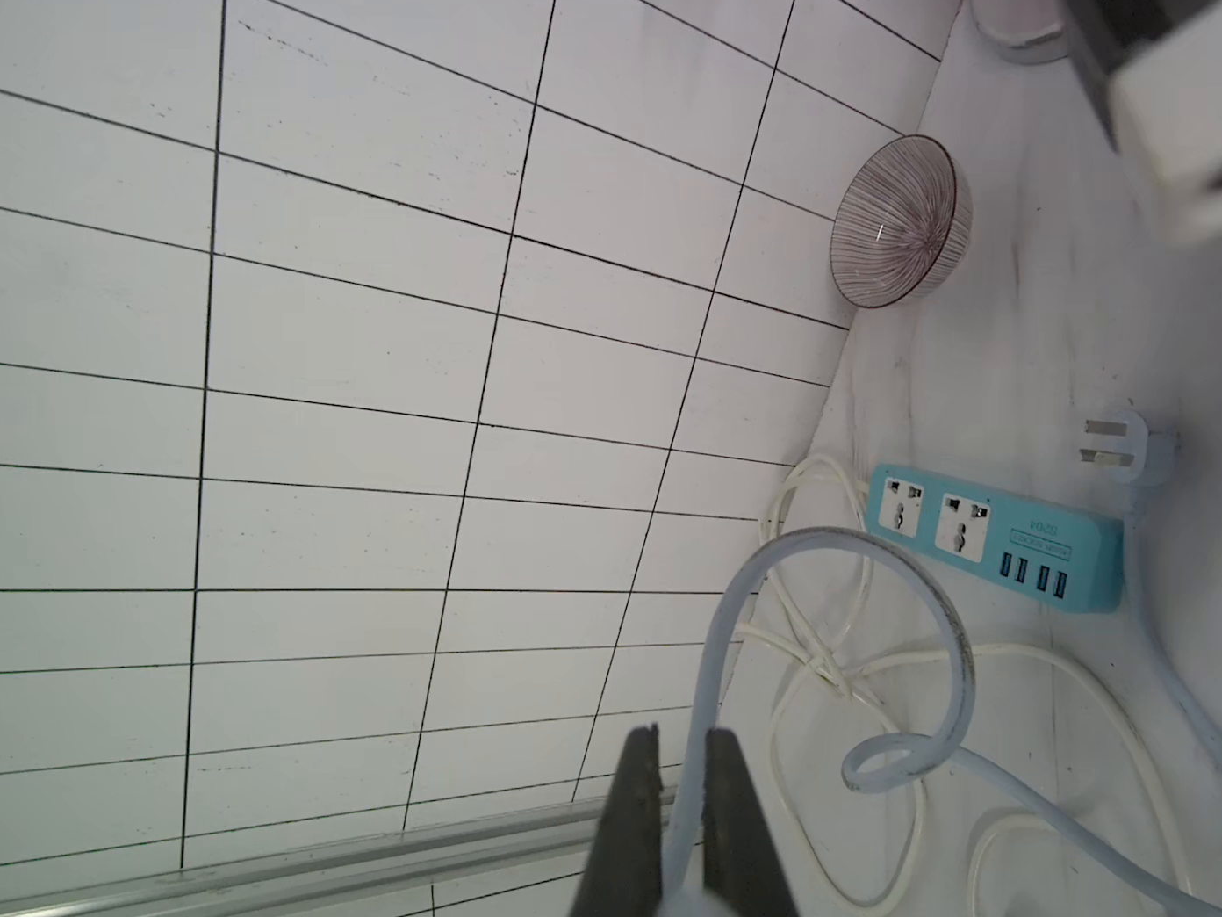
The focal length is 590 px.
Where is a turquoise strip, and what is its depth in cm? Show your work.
Position in the image: (997, 550)
Opposite edges: (986, 578), (1007, 493)
Size in pixels = √((1007 − 986)² + (578 − 493)²) = 88 px
True size ≈ 4.7 cm
Depth = focal length × true size ÷ size in pixels = 590 × 4.7 ÷ 88 = 31.5 cm
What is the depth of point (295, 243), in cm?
34.7
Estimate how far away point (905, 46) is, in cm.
45.1
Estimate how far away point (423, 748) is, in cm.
51.8
